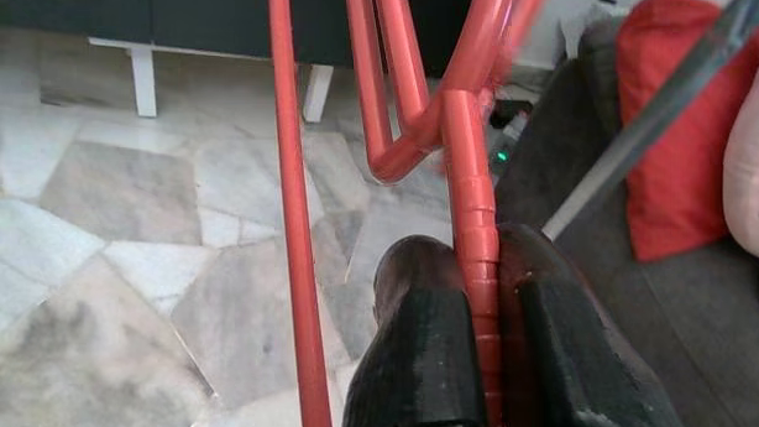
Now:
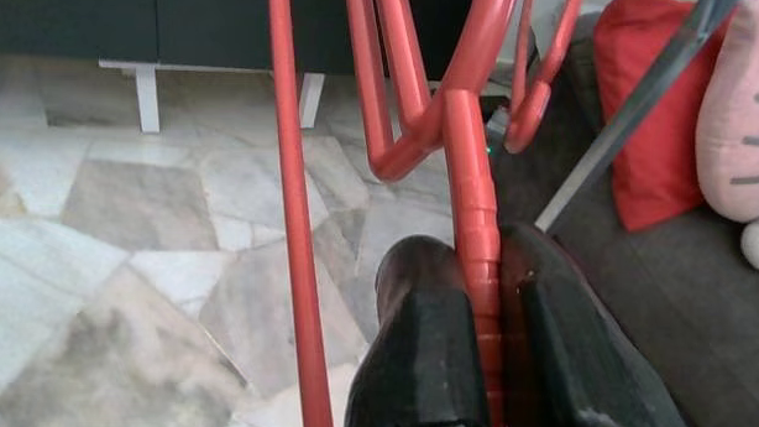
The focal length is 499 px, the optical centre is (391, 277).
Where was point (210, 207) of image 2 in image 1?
[199, 199]
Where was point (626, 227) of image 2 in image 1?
[637, 255]
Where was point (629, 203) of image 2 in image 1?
[643, 230]
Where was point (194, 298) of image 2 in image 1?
[168, 296]
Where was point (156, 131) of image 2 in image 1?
[152, 116]
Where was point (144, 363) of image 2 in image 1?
[104, 362]
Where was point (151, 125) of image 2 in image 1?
[147, 109]
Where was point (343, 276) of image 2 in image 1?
[330, 282]
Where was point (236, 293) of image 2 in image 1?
[214, 293]
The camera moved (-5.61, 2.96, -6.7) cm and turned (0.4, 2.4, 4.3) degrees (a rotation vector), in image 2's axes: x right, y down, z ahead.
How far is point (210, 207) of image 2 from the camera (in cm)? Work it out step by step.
Match in image 1: (199, 199)
Lens distortion: small
Corrected for the turn = (199, 199) rotated by (-0.4, -2.4, -4.3) degrees = (170, 217)
Disparity in x = 170 - 210 = -40 px
Pixels from centre = 170 - 391 = -221 px
Depth = (focal length × move right - pixels from centre × move ahead) / disparity = (499 × (-5.61) - (-221) × (-6.7)) / (-40) = (-2799.39 - 1480.7) / (-40) = -4280.09 / (-40) = 107.0 cm
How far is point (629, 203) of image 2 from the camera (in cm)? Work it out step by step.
Match in image 1: (643, 230)
Lens distortion: small
Corrected for the turn = (643, 230) rotated by (-0.4, -2.4, -4.3) degrees = (613, 217)
Disparity in x = 613 - 629 = -16 px
Pixels from centre = 613 - 391 = 222 px
Depth = (focal length × move right - pixels from centre × move ahead) / disparity = (499 × (-5.61) - 222 × (-6.7)) / (-16) = (-2799.39 - (-1487.4)) / (-16) = -1311.99 / (-16) = 82.0 cm
